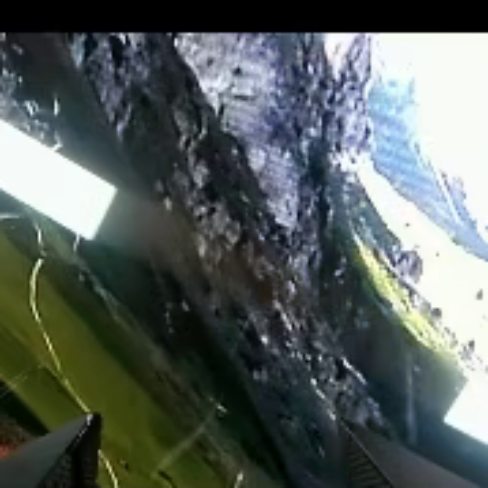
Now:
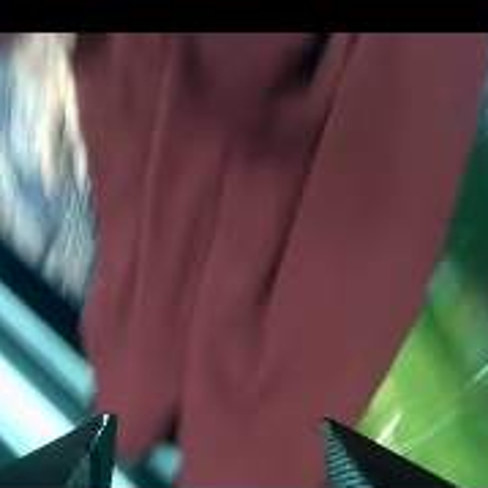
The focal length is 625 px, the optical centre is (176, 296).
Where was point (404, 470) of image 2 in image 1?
on the gripper
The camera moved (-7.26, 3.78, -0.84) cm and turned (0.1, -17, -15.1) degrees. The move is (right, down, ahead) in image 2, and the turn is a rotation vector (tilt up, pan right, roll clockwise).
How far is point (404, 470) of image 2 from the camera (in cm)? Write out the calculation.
Same point in image 1: it moves with the camera, so can't triangulate
Depth ≈ 14.6 cm
